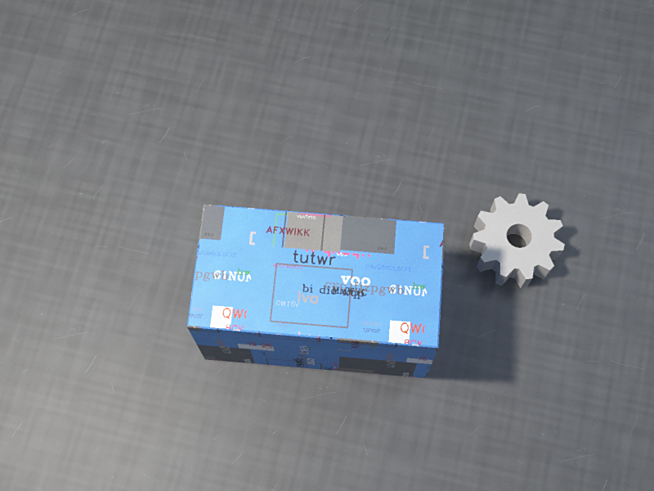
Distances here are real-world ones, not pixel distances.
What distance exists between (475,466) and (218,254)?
0.189m

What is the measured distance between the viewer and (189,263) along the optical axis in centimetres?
61.5

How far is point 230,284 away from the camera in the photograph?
1.736 feet

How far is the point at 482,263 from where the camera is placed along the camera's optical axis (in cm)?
60.0

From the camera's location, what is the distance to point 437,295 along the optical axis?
1.727ft

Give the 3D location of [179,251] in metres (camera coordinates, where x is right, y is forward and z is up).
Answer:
(-0.089, 0.618, -0.004)

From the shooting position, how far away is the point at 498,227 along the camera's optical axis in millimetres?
602

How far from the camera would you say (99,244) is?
0.620 meters

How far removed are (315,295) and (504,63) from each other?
0.749ft

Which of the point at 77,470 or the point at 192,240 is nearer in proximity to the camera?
the point at 77,470

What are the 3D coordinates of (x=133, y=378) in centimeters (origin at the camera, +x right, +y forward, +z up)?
(-11.2, 59.3, -7.7)

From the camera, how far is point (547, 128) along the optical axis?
0.643 meters

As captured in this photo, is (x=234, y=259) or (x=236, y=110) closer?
(x=234, y=259)

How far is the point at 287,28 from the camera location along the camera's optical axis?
66.7 centimetres

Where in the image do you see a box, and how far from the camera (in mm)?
(317, 290), 528 mm

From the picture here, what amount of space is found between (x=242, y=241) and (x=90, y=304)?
0.411 ft

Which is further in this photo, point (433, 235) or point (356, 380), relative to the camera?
point (356, 380)

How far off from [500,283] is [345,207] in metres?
0.105
